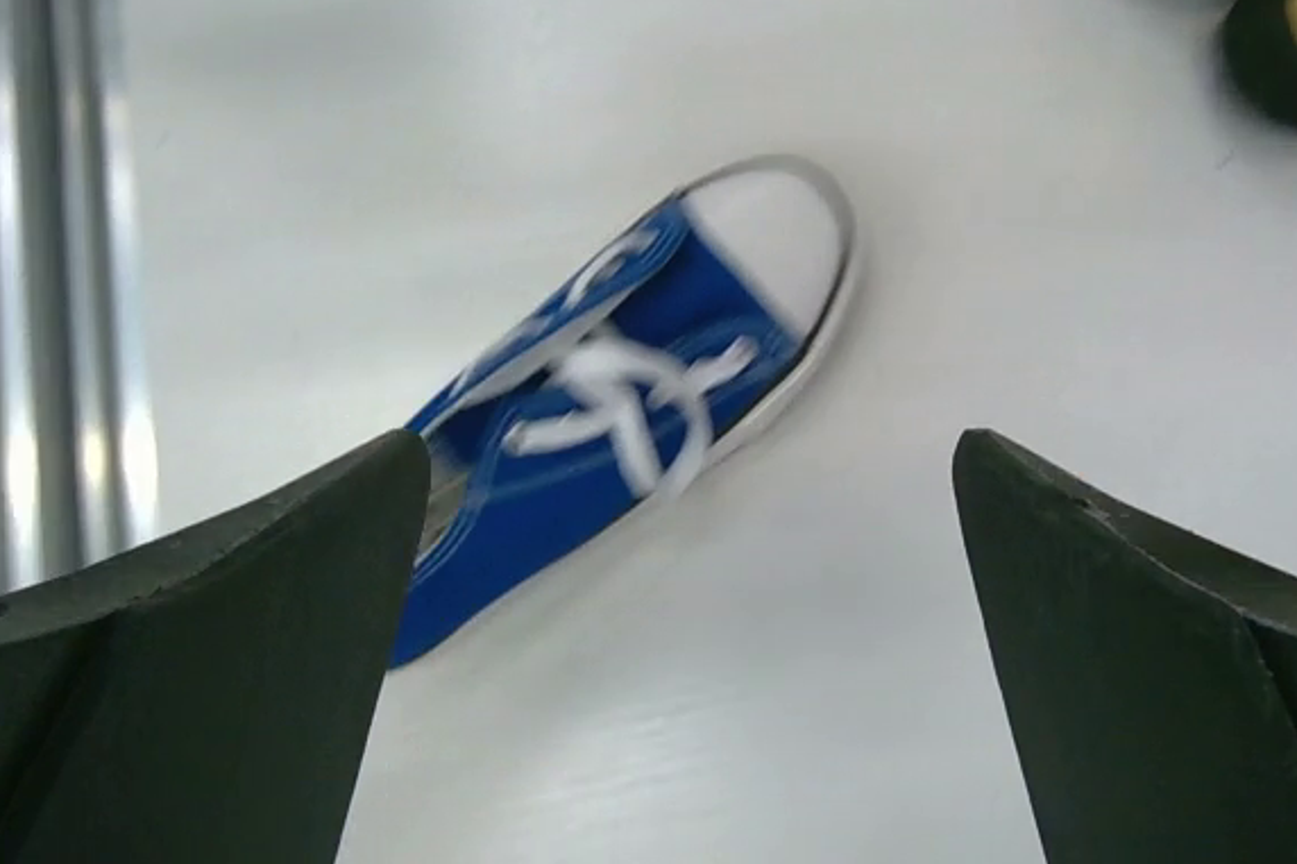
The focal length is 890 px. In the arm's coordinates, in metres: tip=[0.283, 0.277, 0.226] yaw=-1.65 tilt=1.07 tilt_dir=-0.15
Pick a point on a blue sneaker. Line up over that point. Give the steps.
Blue sneaker: pixel (690, 332)
Where the gripper would land: (633, 479)
Error right in the picture ≈ 0.019 m
Error up in the picture ≈ 0.051 m
Picture right, in the arm's axes = (cos(yaw), sin(yaw)) = (cos(-1.65), sin(-1.65)) = (-0.079, -0.997)
Picture up, in the arm's axes = (-sin(yaw), cos(yaw)) = (0.997, -0.079)
Move = error right × picture right + error up × picture up = 0.019 × (-0.079, -0.997) + 0.051 × (0.997, -0.079) = (0.049, -0.023) m
Goal = tip + move = (0.283, 0.277) + (0.049, -0.023) = (0.332, 0.254) m
Length of the move = √(0.049² + (-0.023)²) = 0.054 m
Lined up before moving (within 0.02 m)? 0.054 ≥ 0.02, so no
